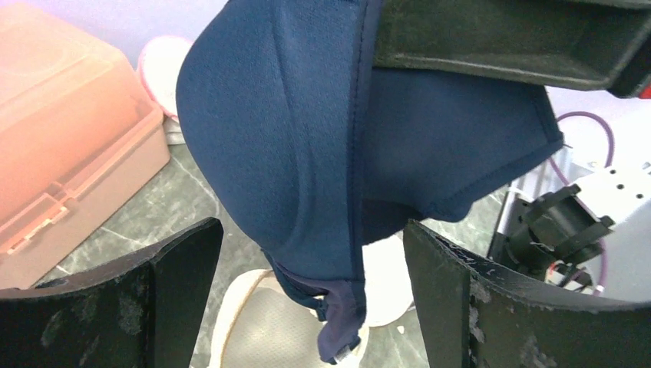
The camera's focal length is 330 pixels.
From this vantage point, how far off is the surface at (533,70)?
[A] 10.0 centimeters
[B] 3.7 centimeters
[C] 6.1 centimeters
[D] 16.3 centimeters
A
The surface at (126,90) vs the surface at (507,144): how much deeper into the scene is the first?
[A] 28.0 centimeters
[B] 46.0 centimeters
A
the depth at the surface at (130,131)?
[A] 43.8 centimeters
[B] 76.2 centimeters
A
How far is the surface at (24,110) from where the picture was taken?
[A] 98.7 centimeters
[B] 56.8 centimeters
[C] 171.6 centimeters
[D] 32.7 centimeters
D
